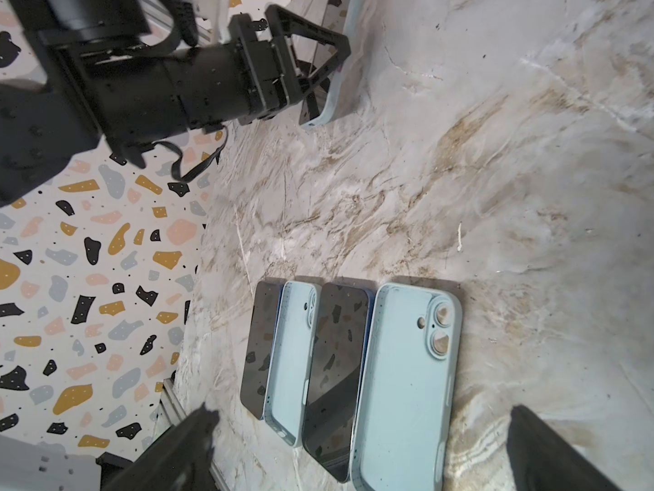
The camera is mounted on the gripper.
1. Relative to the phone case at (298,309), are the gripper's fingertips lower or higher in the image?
lower
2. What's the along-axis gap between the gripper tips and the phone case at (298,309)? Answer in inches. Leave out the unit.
9
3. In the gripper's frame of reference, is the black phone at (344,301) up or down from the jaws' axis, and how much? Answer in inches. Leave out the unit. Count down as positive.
3
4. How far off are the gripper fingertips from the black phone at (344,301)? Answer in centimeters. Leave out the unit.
18
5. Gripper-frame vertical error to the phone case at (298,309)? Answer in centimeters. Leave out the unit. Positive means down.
12
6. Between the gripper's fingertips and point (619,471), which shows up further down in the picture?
point (619,471)
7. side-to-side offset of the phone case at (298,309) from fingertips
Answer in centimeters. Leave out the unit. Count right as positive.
-7
